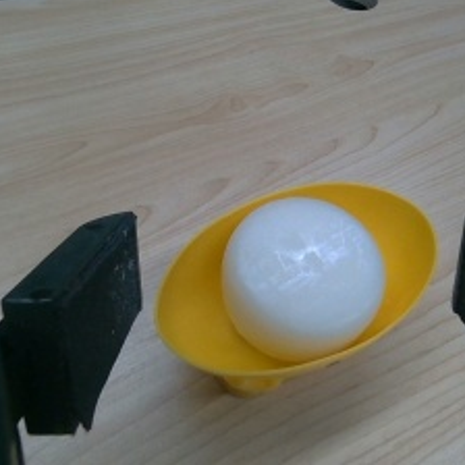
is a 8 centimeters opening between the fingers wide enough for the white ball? Yes
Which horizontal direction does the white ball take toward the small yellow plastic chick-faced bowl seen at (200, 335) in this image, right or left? left
